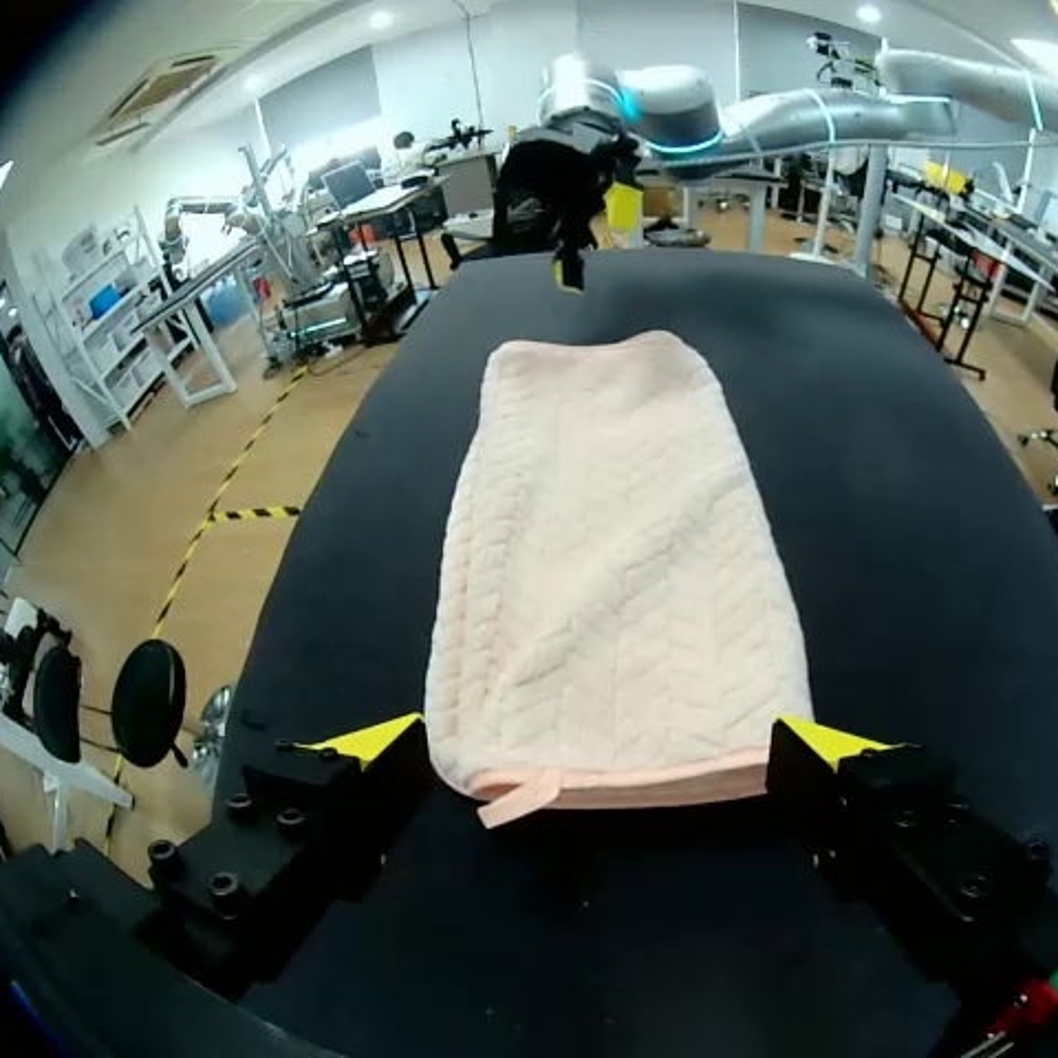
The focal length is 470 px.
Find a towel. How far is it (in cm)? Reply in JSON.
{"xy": [620, 662], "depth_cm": 22.2}
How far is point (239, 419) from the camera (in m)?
1.752
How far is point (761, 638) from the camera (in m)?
0.217
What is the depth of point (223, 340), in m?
2.464
